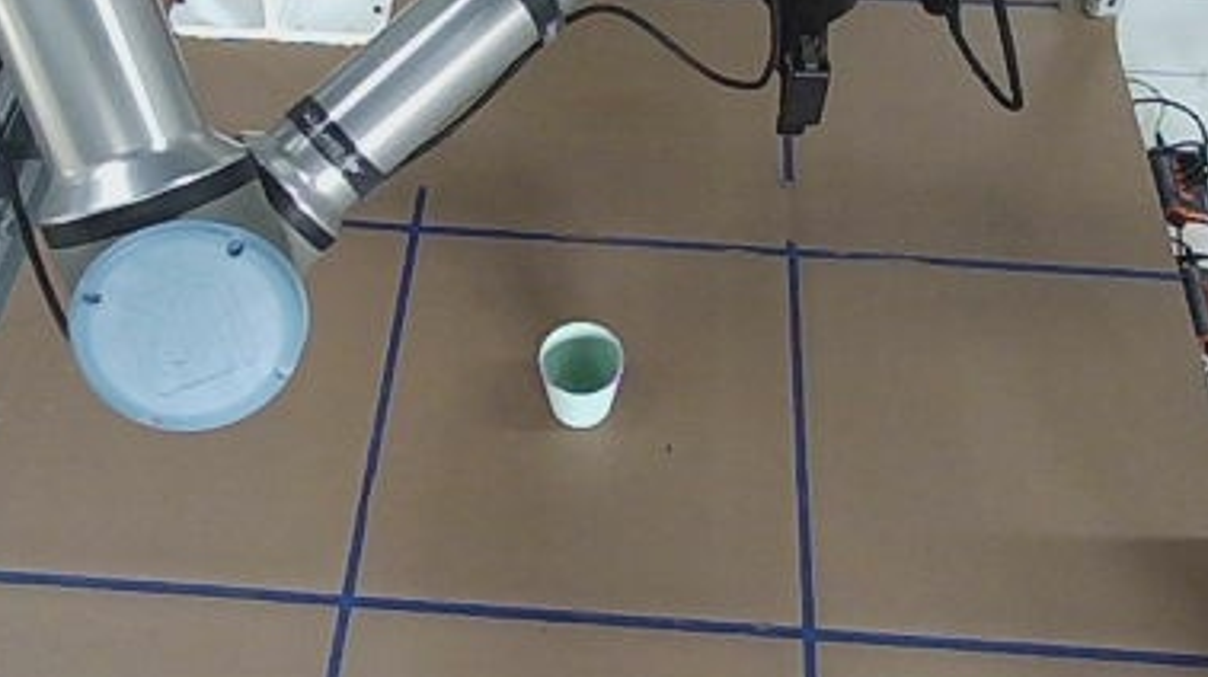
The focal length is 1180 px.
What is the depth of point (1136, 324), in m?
1.186
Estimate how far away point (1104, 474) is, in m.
1.090
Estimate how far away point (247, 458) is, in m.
1.100
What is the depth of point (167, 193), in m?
0.597
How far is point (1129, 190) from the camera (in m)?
1.288
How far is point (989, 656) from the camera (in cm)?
99.6
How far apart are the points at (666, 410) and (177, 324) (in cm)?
61.2
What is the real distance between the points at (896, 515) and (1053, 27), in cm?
69.8
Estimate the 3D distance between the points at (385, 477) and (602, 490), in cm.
20.1
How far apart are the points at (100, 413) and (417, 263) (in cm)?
33.8
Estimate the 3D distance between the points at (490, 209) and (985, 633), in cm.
63.6
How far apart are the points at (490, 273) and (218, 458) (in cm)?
32.4
